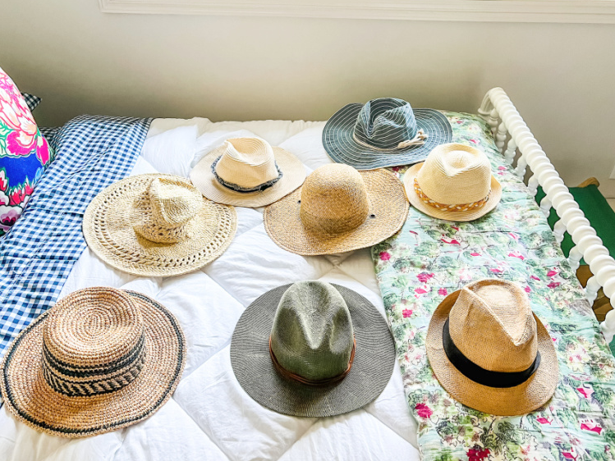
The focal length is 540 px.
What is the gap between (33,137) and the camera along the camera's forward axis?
1657mm

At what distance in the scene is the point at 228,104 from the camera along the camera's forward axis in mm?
2166

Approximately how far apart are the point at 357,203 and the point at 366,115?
449 millimetres

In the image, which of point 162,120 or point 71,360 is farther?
point 162,120

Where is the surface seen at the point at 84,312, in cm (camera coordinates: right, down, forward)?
(-50, 18, 120)

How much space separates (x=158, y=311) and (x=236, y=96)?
1100 millimetres

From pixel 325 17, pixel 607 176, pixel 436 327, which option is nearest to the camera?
pixel 436 327

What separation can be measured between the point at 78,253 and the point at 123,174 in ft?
1.19

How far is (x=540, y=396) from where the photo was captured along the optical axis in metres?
1.12

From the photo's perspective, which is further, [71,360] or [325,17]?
[325,17]

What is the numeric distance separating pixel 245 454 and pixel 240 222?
28.0 inches

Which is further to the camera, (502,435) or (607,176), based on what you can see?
(607,176)

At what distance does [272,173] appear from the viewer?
1.69m

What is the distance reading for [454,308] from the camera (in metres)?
1.22

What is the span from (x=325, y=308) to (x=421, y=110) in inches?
41.7

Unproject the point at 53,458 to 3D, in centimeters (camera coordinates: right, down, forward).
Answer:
(-50, 45, 105)

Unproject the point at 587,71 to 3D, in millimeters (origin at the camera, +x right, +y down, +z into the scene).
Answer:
(1086, -616, 2101)

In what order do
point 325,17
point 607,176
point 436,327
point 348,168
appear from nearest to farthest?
point 436,327
point 348,168
point 325,17
point 607,176

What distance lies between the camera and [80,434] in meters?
1.08

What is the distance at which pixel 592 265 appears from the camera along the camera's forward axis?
1.27 m

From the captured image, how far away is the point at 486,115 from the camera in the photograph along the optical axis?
2023 millimetres

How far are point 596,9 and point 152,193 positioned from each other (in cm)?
167

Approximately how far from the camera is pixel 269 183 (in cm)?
169
